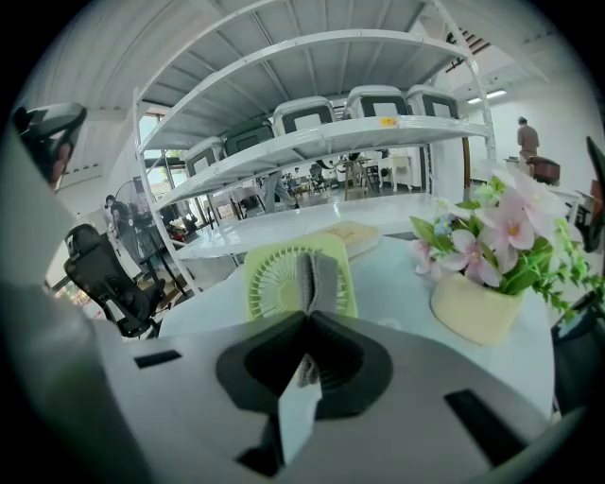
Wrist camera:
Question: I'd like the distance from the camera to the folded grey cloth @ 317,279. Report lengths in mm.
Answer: Roughly 109 millimetres.

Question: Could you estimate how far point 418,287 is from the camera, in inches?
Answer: Looks like 8.1 inches.

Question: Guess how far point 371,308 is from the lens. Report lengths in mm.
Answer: 201 millimetres, roughly.

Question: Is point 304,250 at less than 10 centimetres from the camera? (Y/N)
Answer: N.

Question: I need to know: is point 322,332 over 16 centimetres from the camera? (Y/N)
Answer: N.

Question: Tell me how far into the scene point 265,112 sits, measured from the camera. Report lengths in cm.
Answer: Around 82.6 centimetres.

